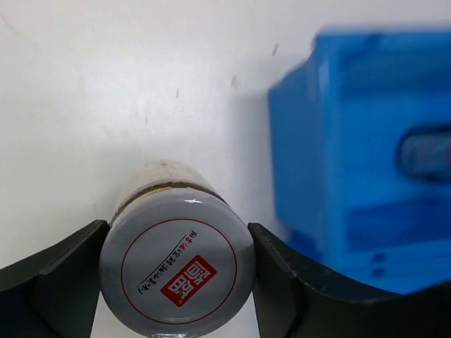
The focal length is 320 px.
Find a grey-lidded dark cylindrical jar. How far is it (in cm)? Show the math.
Pixel: (177, 272)
Endpoints: (111, 310), (228, 206)
Size in pixels = √((228 − 111)² + (310 − 206)²) = 157 px
True size ≈ 5.9 cm
Depth = focal length × true size / size in pixels = 320 × 5.9 / 157 = 12.0 cm
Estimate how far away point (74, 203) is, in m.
0.282
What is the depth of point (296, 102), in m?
0.228
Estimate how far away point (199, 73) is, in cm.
28.5
